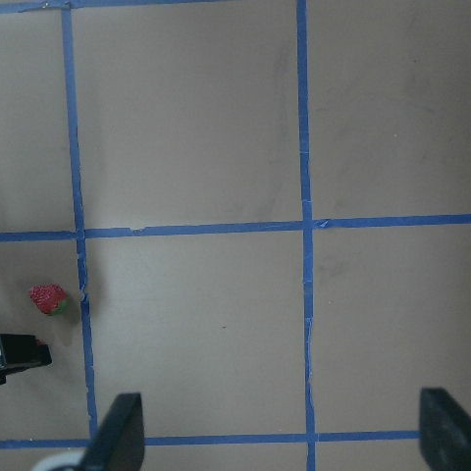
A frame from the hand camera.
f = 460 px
Question: how much further does the gripper need to advance to be level with the strawberry at (x=49, y=298)
Answer: 304 millimeters

Question: What left-right shift would put the TCP in line with the strawberry at (x=49, y=298)?
Answer: left 215 millimeters

